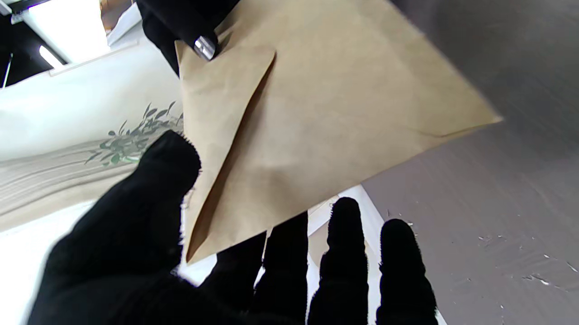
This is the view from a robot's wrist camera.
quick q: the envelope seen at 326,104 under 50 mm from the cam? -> nope
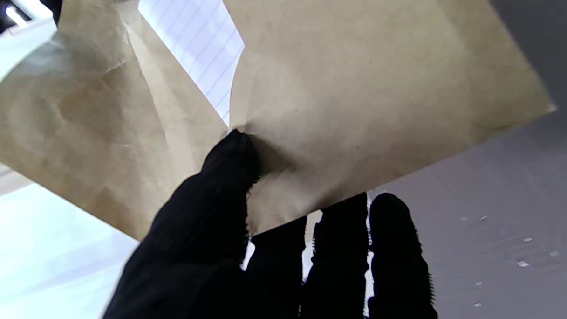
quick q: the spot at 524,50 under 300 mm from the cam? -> yep
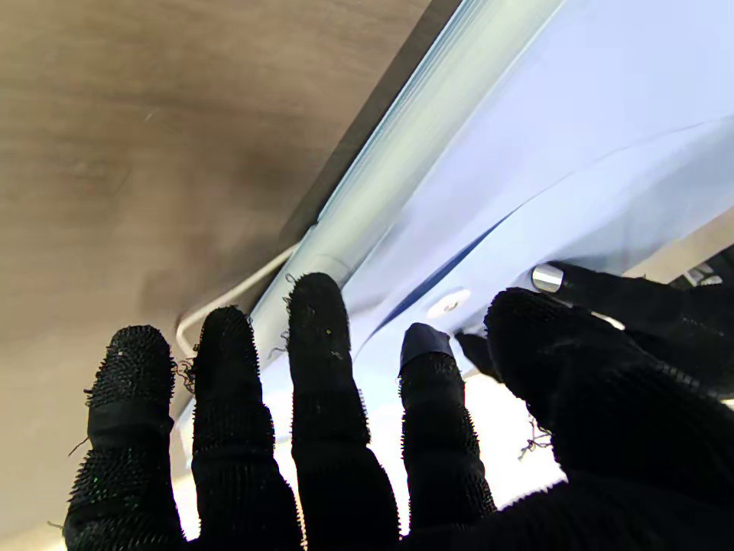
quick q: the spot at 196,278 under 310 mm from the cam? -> yep
